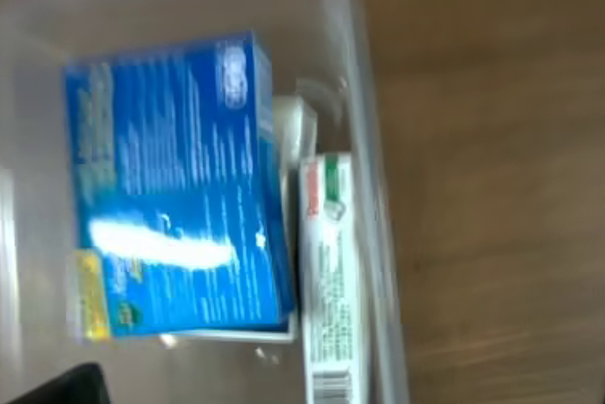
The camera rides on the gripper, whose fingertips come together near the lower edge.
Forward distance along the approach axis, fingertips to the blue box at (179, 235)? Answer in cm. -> 10.3
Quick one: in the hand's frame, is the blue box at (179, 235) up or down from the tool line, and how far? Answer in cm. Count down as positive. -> 2.5
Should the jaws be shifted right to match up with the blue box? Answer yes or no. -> No
